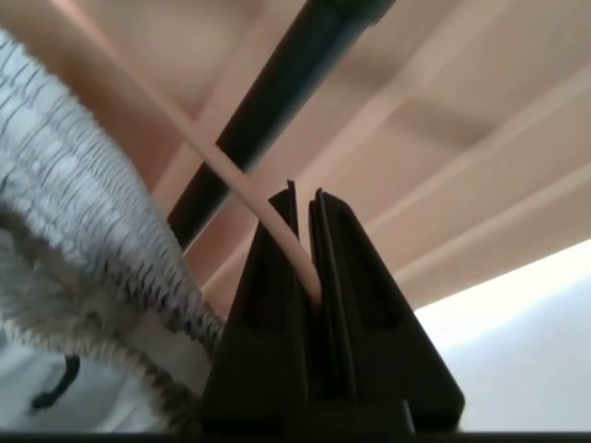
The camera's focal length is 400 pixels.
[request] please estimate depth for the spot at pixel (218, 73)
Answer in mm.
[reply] 386
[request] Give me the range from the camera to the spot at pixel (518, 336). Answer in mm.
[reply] 849
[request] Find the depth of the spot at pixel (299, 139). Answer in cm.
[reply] 52.0
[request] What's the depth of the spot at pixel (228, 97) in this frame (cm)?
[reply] 41.6
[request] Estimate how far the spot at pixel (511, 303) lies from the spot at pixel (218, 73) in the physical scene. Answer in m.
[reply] 0.795
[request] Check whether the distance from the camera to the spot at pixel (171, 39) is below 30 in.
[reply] Yes.
